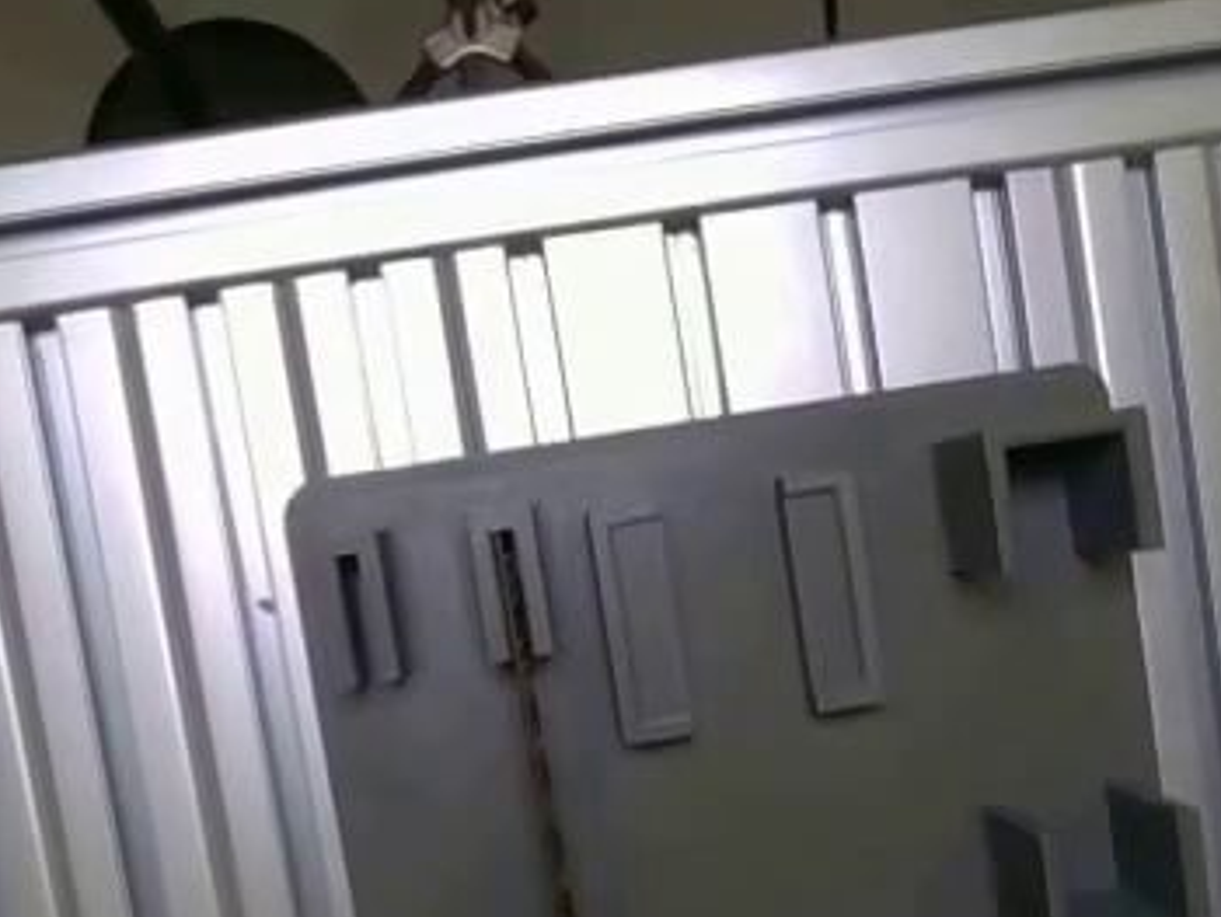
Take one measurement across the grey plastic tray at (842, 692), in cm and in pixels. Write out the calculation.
True span ≈ 20.3 cm
Edge pixels: (356, 904), (1152, 778)
Span in the image = √((1152 − 356)² + (904 − 778)²) = 806 px
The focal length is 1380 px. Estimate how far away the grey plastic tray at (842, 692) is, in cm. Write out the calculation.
Depth = focal length × true span / span in the image = 1380 × 20.3 / 806 = 34.8 cm
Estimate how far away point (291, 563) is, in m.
0.33
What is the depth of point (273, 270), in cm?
33.6
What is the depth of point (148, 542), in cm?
33.9
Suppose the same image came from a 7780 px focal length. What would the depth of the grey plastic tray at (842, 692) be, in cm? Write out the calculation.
Depth = focal length × true span / span in the image = 7780 × 20.3 / 806 = 195.9 cm
